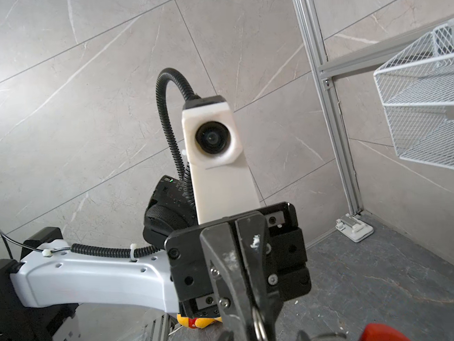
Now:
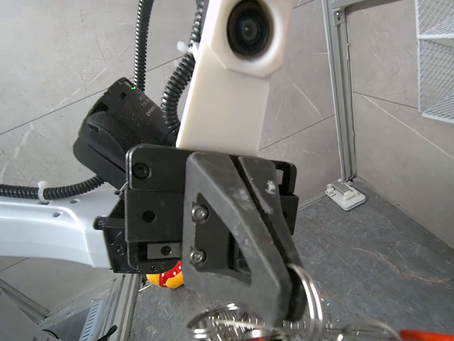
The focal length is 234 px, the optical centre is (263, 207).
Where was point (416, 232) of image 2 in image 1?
[423, 256]
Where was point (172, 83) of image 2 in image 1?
moved
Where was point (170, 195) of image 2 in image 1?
moved
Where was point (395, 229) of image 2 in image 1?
[404, 256]
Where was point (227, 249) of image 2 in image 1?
moved
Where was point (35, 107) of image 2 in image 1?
[90, 179]
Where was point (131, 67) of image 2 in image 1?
[164, 141]
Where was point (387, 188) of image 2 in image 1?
[392, 218]
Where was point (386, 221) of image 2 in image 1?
[395, 249]
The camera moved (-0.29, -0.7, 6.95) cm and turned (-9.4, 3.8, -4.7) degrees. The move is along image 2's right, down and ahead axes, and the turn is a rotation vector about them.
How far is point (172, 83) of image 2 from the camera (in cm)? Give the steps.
Same point in image 1: it moved, so can't triangulate
Estimated depth ≈ 14.5 cm
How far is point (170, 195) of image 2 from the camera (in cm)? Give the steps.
Same point in image 1: it moved, so can't triangulate
Estimated depth ≈ 12.1 cm
